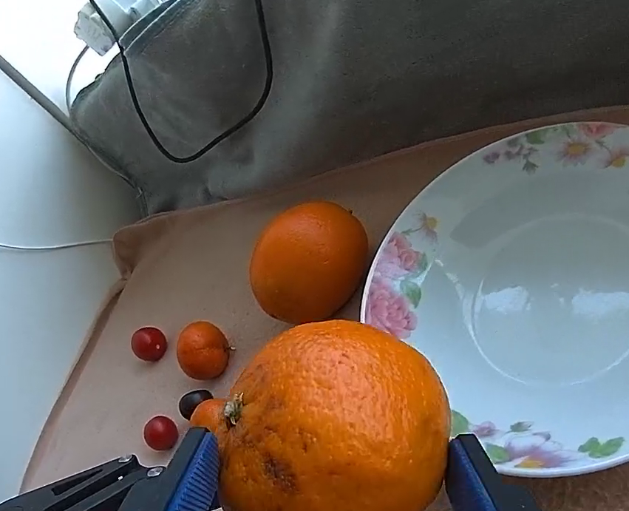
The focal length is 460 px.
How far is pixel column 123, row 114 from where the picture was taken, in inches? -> About 16.6 inches.
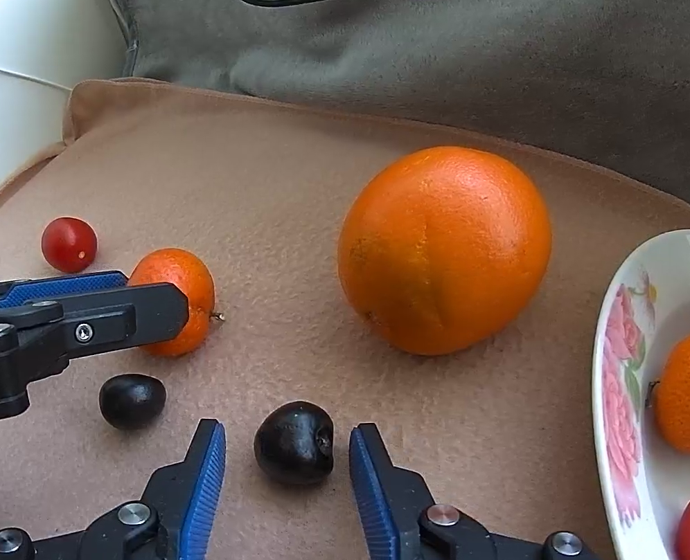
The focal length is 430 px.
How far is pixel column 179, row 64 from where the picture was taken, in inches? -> About 12.0 inches.
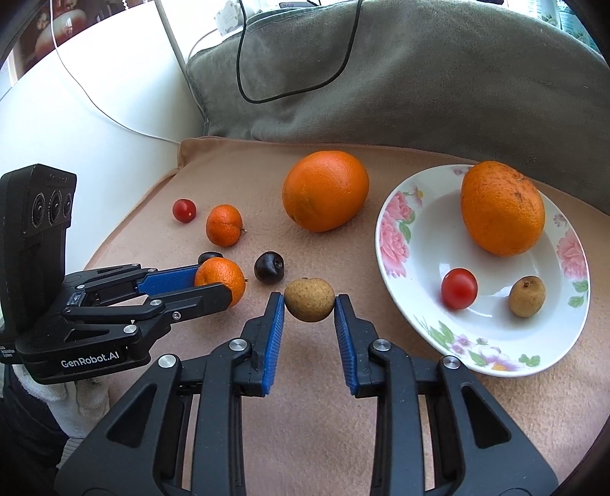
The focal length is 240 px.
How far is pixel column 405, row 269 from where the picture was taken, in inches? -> About 5.3 inches.
